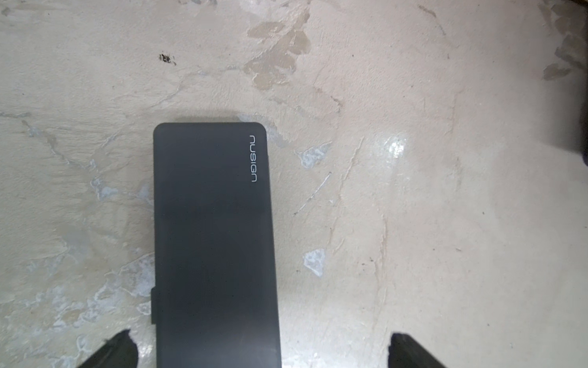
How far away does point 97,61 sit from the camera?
0.168m

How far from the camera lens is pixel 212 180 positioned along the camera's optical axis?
5.93 inches

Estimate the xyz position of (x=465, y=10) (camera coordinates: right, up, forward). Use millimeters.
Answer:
(149, 142, 258)

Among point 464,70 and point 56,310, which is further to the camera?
point 464,70

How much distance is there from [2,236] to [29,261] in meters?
0.021

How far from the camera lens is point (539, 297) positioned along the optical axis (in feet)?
0.753

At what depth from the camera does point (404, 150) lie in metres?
0.219

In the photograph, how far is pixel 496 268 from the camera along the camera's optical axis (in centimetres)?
22.3

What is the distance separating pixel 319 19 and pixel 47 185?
0.221 metres

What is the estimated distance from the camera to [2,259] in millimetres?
136

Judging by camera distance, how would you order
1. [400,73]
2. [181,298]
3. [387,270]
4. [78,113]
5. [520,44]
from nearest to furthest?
[181,298] < [78,113] < [387,270] < [400,73] < [520,44]

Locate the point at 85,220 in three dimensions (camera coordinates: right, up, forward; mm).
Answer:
(-130, -22, 151)

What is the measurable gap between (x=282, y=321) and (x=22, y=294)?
0.514 ft

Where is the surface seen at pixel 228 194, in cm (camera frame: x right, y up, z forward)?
(-3.9, -0.6, 15.2)

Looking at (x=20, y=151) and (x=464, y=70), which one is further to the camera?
(x=464, y=70)

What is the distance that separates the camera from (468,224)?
223 millimetres

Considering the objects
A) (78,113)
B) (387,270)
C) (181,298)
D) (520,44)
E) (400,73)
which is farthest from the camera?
(520,44)

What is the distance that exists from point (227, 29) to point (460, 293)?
0.254 meters

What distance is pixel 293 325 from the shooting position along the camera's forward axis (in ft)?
0.573

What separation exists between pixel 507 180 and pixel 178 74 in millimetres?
271

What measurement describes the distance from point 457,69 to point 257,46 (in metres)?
0.171

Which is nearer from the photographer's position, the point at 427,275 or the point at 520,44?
the point at 427,275

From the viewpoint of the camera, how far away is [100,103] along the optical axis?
165 millimetres
